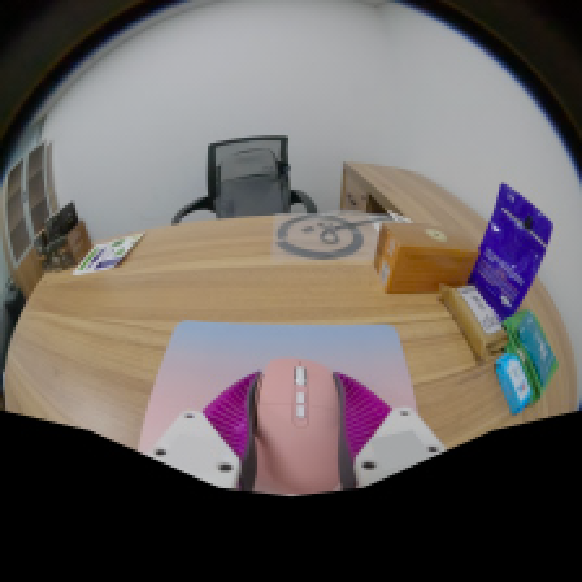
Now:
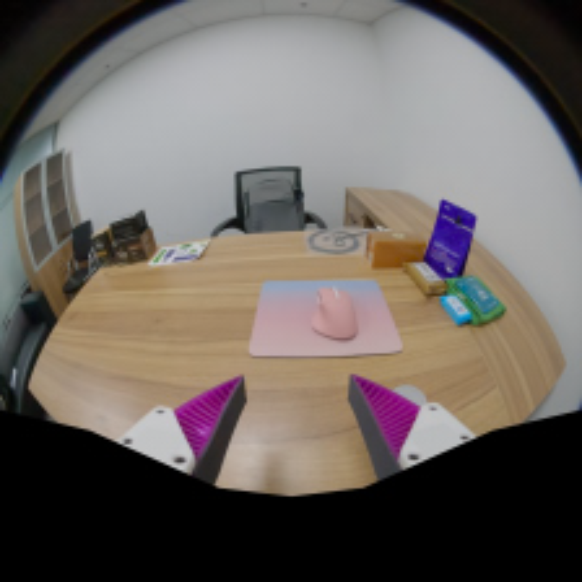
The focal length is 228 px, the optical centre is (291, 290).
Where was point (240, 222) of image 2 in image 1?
[210, 202]
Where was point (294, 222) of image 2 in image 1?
[276, 202]
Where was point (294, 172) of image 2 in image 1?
[280, 142]
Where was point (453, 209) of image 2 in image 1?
[519, 203]
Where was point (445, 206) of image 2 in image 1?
[508, 196]
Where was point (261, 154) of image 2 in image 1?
[243, 124]
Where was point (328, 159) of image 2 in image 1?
[323, 130]
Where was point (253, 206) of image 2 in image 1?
[224, 183]
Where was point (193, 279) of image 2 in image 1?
[100, 303]
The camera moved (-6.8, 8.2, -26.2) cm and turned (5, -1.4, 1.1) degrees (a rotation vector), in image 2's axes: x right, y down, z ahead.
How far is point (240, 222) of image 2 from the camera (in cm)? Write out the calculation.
In image 1: (210, 202)
Lens distortion: too large to triangulate
Depth by eye: about 133.6 cm
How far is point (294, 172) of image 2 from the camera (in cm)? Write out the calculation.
In image 1: (280, 142)
Lens distortion: too large to triangulate
Depth by eye: about 130.3 cm
